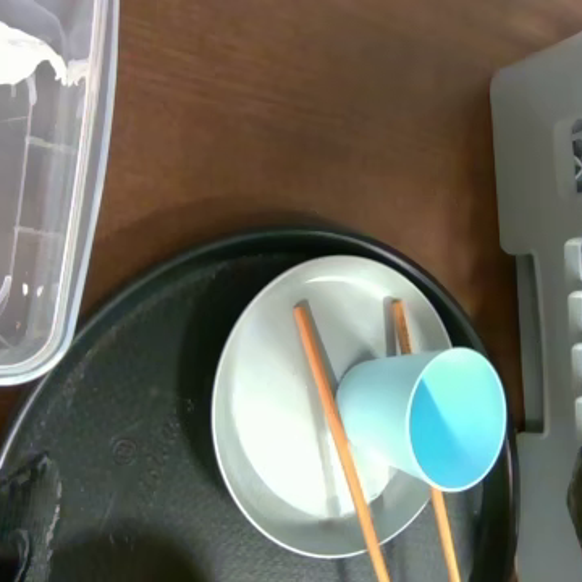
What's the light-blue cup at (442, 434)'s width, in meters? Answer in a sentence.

Width-wise, the light-blue cup at (442, 434) comes in at 0.097 meters.

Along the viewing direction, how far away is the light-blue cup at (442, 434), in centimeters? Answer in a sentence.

In camera coordinates, the light-blue cup at (442, 434) has a depth of 31.9 centimeters.

